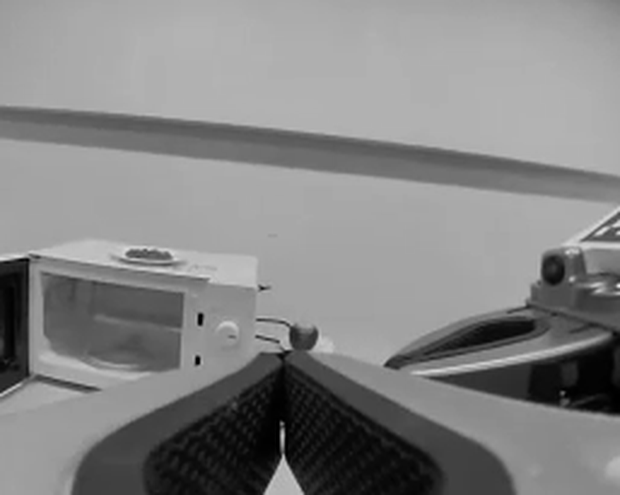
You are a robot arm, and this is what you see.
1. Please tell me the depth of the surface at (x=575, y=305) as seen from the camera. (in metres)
0.18
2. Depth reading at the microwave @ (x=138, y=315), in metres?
0.87
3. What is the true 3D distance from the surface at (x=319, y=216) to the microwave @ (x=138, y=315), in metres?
1.06
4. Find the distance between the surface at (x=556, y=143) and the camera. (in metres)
1.80
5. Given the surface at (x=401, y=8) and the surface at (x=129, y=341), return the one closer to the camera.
surface at (x=129, y=341)
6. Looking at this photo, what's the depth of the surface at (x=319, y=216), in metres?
1.76
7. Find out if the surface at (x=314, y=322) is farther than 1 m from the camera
yes
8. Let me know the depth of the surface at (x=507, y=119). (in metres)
1.74
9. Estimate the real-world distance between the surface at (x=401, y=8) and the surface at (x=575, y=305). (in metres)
1.91
